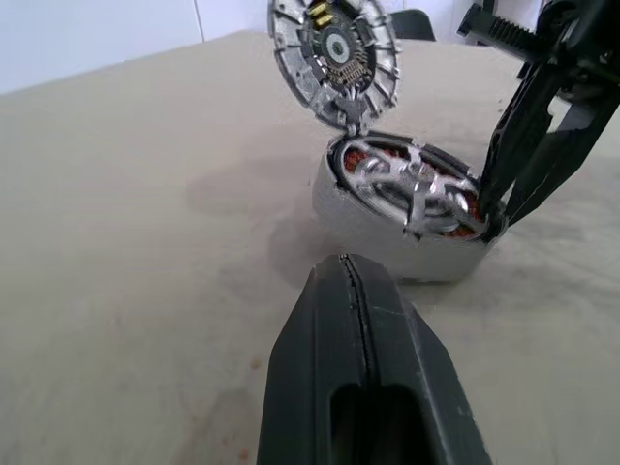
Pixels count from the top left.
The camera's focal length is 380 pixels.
A straight line from the spot at pixel 387,225 to the housing at 407,207 would be 1.5 cm long.
distance from the spot at pixel 578,96 to the spot at pixel 370,113 is roughly 9.4 cm
The camera sees the housing at 407,207 at a depth of 16.9 cm.
The spot at pixel 271,254 appears at a camera distance of 21.4 cm.
